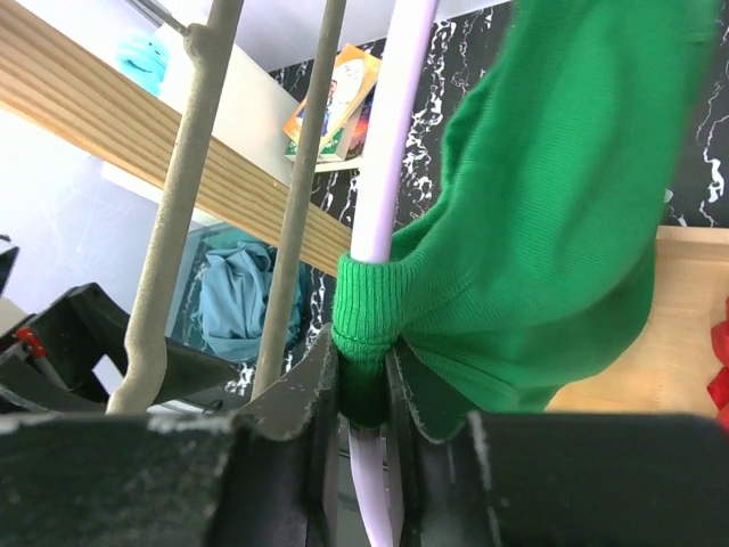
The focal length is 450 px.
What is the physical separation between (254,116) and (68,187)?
34.9 cm

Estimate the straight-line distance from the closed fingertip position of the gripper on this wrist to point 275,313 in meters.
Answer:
0.054

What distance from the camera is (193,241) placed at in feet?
2.983

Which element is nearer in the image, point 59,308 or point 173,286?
point 173,286

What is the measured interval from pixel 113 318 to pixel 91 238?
0.613 m

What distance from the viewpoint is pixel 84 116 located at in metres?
0.233

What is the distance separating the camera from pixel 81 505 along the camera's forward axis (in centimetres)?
3.0

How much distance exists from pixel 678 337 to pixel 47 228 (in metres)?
0.931

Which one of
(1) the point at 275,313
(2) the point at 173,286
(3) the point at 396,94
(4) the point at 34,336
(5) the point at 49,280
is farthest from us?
(5) the point at 49,280

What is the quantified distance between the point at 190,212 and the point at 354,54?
2.426 feet

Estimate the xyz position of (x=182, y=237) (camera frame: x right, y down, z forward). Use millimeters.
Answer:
(-64, -14, 152)

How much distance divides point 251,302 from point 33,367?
0.482 m

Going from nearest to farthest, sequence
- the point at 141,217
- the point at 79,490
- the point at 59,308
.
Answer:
the point at 79,490, the point at 59,308, the point at 141,217

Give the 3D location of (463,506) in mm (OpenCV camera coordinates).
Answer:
(8, 20, 40)

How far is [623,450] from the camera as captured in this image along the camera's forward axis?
0.032m

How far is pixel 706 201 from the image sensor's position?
486 millimetres

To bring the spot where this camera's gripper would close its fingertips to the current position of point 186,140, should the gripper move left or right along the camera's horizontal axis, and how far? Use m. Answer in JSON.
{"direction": "left", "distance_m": 0.062}

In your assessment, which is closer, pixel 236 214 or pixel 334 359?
pixel 334 359

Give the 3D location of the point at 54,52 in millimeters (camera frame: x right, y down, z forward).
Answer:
(-155, -111, 217)

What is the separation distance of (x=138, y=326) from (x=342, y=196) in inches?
26.02

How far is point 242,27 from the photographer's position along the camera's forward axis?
35.47 inches

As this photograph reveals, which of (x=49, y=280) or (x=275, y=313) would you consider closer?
(x=275, y=313)

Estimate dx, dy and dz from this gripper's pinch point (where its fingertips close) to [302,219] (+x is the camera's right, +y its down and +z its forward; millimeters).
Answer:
(-27, -45, 47)

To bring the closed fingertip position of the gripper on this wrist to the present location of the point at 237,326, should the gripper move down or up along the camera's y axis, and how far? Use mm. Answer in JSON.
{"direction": "down", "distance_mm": 60}

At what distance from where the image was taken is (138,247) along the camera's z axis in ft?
2.877

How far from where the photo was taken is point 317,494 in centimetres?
6.2

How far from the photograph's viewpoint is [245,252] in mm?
781
